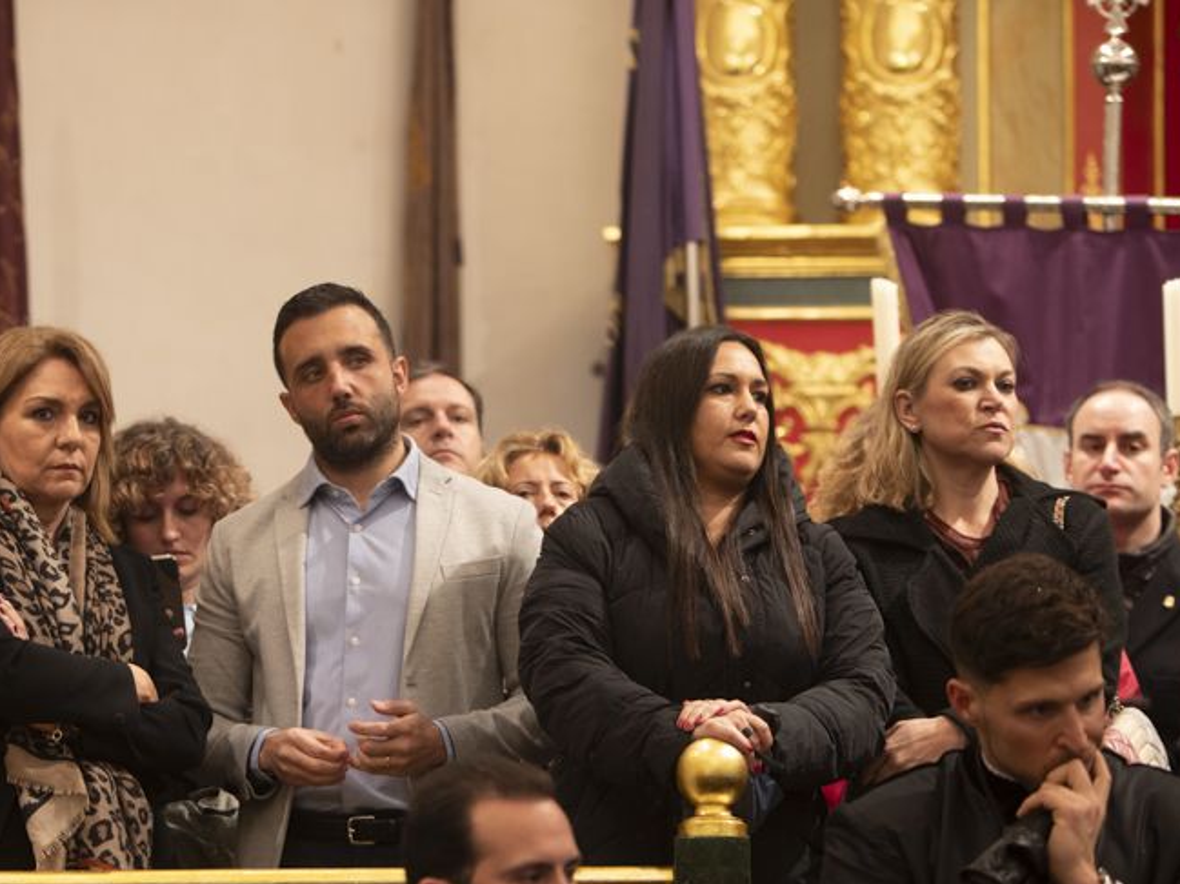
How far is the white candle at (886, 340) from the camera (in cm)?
1320.5
